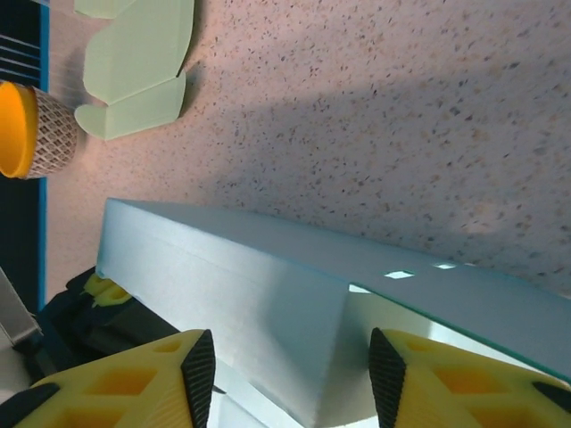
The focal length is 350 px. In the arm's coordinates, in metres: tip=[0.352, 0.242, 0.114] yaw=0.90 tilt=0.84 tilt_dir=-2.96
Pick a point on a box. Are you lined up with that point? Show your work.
Box: pixel (268, 284)
Where the gripper would land, going straight down: (292, 347)
Offset right in the picture: about -0.009 m
Offset up in the picture: about 0.016 m
Picture right, in the arm's axes = (cos(yaw), sin(yaw)) = (cos(0.90), sin(0.90)) = (0.622, 0.783)
Picture up, in the arm's axes = (-sin(yaw), cos(yaw)) = (-0.783, 0.622)
Move = offset right * picture right + offset up * picture up = -0.009 * (0.622, 0.783) + 0.016 * (-0.783, 0.622) = (-0.018, 0.003) m
Target = tip + move = (0.352, 0.242) + (-0.018, 0.003) = (0.334, 0.245) m
Length of the move = sqrt((-0.018)^2 + 0.003^2) = 0.018 m
Lined up (within 0.02 m)? 0.018 < 0.02, so yes
